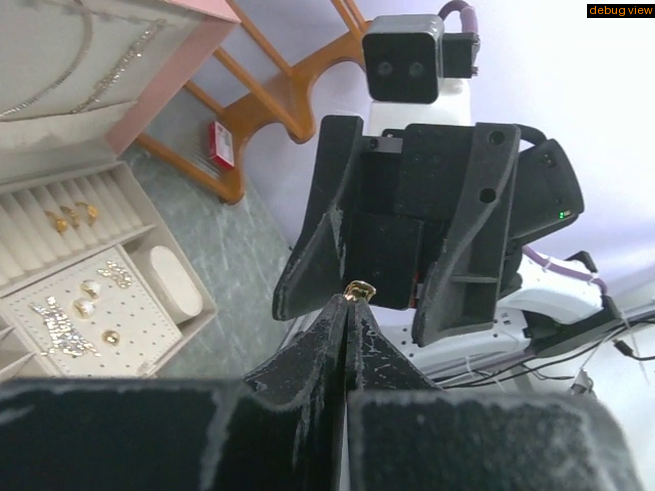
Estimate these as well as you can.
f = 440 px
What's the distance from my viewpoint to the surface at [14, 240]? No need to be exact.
~32 centimetres.

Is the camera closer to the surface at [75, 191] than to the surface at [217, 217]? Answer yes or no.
Yes.

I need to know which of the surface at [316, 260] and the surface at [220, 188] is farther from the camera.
The surface at [220, 188].

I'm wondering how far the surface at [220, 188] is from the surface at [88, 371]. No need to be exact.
~38 centimetres.

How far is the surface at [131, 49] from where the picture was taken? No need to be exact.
~32 centimetres.

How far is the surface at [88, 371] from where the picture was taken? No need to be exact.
~31 centimetres.

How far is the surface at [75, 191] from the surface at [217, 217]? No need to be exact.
~28 centimetres.

